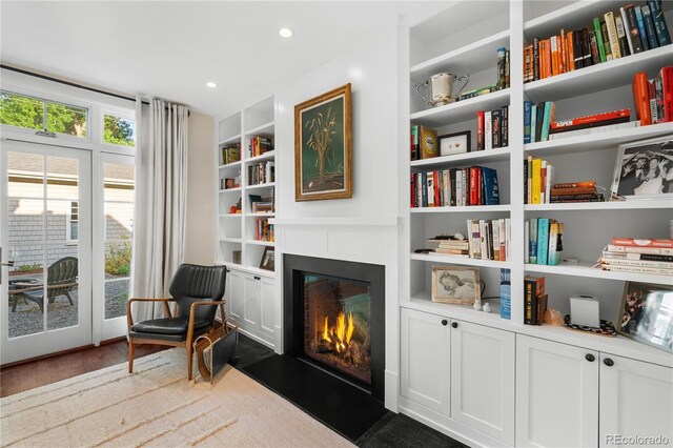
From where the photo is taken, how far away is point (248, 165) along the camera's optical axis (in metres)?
3.75

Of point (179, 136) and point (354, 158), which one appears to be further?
point (179, 136)

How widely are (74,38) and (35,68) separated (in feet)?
3.12

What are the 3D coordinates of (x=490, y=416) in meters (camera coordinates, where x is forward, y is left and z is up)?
(1.81, -0.89, -1.11)

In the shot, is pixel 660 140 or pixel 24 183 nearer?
pixel 660 140

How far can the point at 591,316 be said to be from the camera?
1629 millimetres

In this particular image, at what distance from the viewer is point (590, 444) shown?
4.93 ft

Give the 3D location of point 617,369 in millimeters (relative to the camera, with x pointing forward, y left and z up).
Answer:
(1434, -1282, -664)

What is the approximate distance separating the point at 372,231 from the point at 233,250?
2.47 m

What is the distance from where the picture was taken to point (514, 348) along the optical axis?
1.73m

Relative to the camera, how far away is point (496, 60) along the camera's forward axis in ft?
6.61

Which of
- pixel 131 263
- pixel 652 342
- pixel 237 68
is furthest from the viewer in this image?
pixel 131 263

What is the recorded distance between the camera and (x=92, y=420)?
210 centimetres

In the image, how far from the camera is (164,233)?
144 inches

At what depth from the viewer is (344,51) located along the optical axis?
2.52 meters

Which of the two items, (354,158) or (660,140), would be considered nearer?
(660,140)

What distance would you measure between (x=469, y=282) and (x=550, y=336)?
0.54 metres

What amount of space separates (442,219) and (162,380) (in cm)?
262

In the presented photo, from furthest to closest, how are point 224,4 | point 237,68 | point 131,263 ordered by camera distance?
point 131,263 > point 237,68 > point 224,4

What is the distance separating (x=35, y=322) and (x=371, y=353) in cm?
324

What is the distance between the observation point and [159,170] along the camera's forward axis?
3576 mm

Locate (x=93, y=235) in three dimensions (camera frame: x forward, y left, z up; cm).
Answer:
(333, 258, -12)

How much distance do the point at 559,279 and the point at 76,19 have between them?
11.8 ft
